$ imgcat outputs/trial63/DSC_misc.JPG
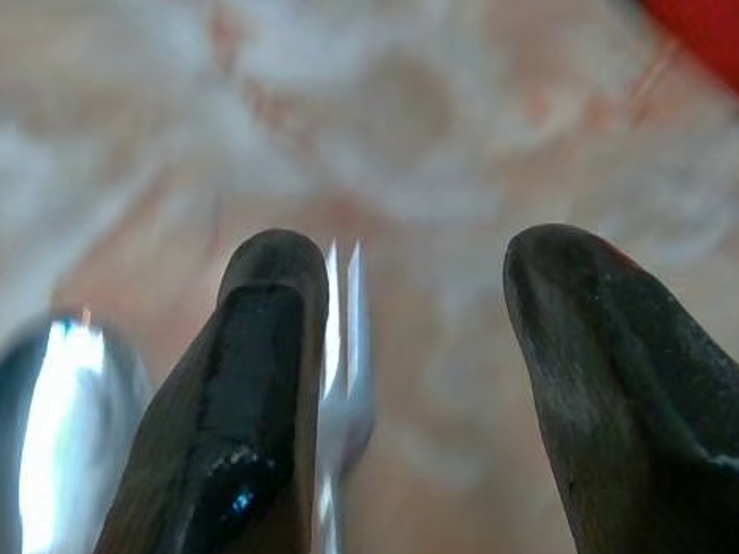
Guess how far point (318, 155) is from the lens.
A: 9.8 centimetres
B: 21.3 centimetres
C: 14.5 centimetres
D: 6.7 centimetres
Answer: B
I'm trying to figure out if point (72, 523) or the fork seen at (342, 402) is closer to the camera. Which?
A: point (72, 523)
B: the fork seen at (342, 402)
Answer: A
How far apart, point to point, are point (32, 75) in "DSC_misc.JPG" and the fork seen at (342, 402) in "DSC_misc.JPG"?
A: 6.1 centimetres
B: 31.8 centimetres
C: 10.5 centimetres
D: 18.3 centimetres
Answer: D
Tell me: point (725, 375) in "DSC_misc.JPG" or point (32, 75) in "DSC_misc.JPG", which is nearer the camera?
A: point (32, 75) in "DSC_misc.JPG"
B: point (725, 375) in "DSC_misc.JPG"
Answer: B
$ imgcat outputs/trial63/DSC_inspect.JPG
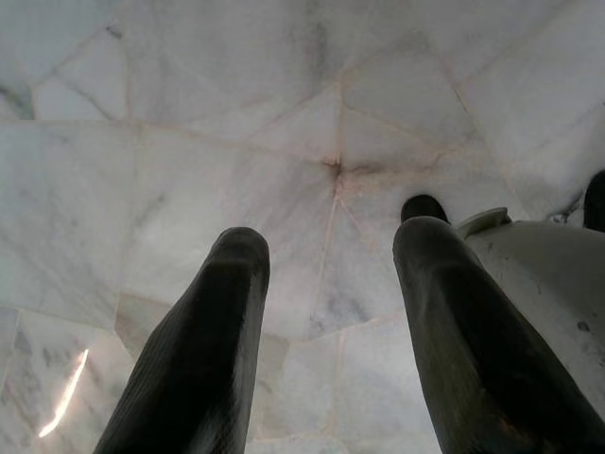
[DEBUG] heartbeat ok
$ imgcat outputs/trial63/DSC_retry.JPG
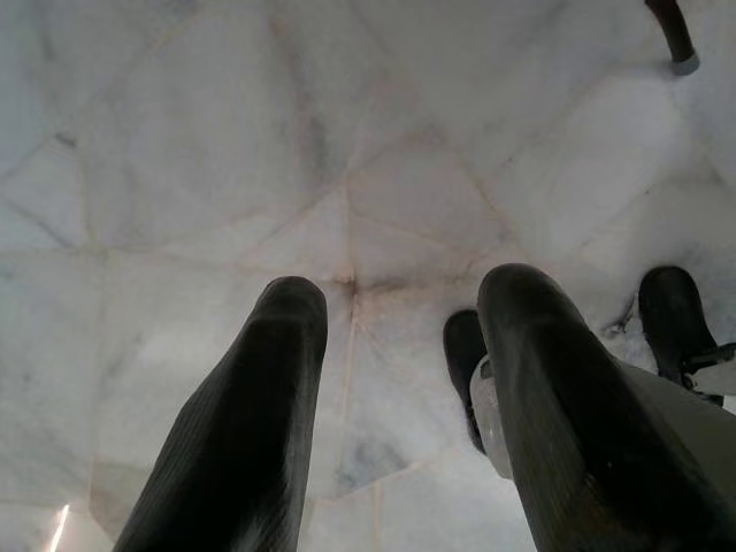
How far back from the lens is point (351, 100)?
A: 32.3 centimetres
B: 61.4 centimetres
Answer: B
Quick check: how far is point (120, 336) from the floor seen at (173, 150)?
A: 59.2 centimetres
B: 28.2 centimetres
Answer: B
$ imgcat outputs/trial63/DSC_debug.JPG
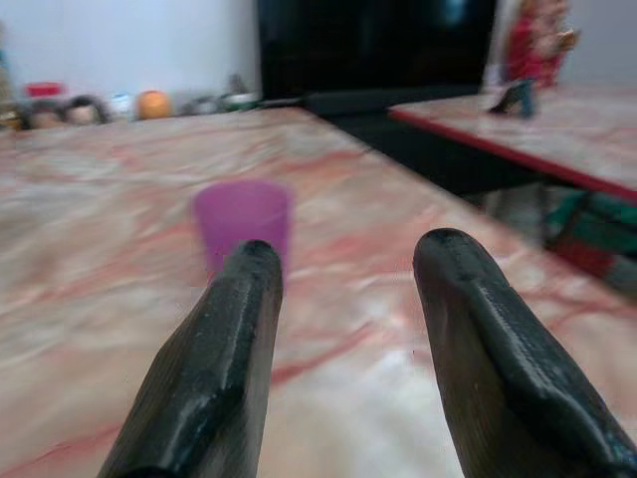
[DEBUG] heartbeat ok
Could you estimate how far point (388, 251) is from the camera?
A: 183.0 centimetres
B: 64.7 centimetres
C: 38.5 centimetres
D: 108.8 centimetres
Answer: C
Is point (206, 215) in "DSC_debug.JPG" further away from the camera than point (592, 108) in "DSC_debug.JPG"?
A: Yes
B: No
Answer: B
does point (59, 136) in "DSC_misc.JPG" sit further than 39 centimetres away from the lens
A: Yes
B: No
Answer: B
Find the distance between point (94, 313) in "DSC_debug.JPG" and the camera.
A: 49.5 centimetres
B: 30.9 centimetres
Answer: B
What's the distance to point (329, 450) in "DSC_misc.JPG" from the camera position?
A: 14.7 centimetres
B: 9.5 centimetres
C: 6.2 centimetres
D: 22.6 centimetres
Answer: A
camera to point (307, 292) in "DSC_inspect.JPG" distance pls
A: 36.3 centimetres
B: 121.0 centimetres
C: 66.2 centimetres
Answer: C
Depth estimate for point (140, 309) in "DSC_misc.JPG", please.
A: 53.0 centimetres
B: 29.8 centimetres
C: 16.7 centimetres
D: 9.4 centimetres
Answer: C
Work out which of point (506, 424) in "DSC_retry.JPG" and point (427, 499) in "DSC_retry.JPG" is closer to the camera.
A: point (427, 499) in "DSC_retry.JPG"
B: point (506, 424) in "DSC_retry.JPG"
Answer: B
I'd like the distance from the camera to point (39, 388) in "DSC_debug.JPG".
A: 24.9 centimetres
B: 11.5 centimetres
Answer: A
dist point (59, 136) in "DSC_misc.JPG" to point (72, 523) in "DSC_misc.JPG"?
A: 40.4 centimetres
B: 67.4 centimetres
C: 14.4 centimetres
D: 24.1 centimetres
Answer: C
